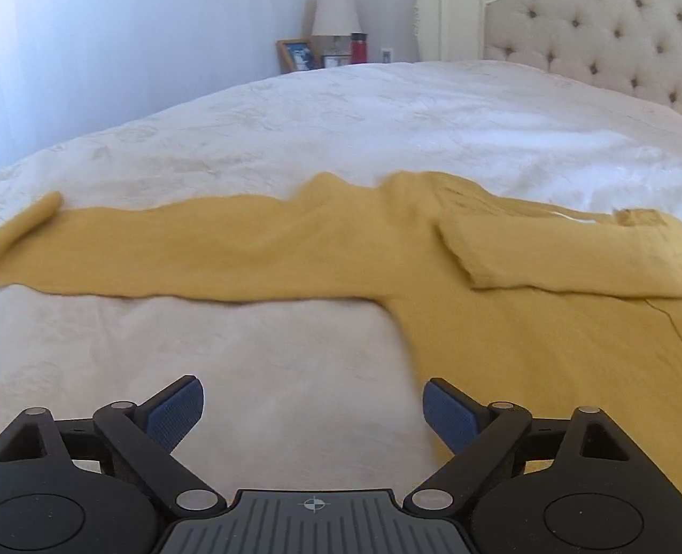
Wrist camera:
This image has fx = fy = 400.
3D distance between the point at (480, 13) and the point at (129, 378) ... 159.4 cm.
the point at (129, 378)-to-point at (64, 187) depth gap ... 16.2 cm.
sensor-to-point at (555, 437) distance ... 8.3 cm.
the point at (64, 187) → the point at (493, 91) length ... 85.8 cm.
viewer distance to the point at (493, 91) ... 79.8 cm.
